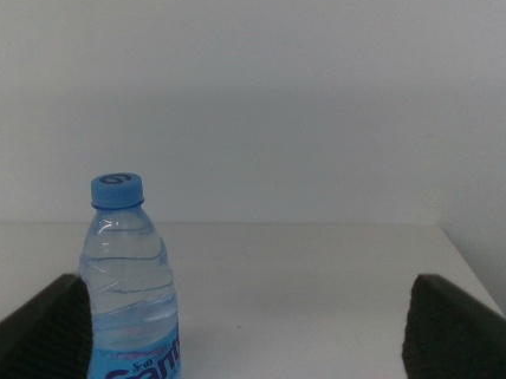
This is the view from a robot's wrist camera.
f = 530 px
1. Tell me if the bottle @ column 125, row 273 is further right than the fingers.
[A] No
[B] Yes
[A]
2. How far ahead, along the approach direction, is the bottle @ column 125, row 273 from the gripper fingers?
[A] 31.6 cm
[B] 10.2 cm
[C] 18.0 cm
[D] 5.8 cm
[C]
